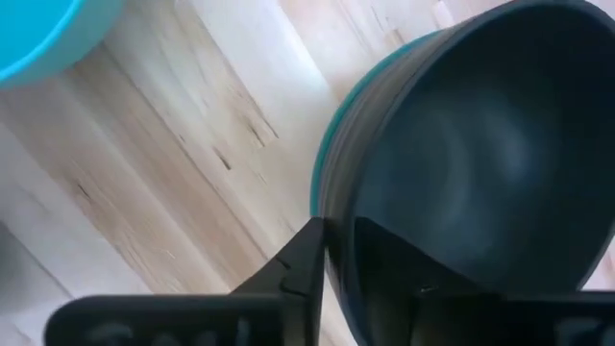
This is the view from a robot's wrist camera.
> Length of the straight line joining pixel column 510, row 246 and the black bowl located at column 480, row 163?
41 mm.
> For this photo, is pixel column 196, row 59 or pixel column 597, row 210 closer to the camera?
Pixel column 597, row 210.
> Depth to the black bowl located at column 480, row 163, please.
146 mm.
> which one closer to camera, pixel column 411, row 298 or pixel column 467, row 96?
Pixel column 411, row 298.
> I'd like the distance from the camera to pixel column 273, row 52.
187 mm.
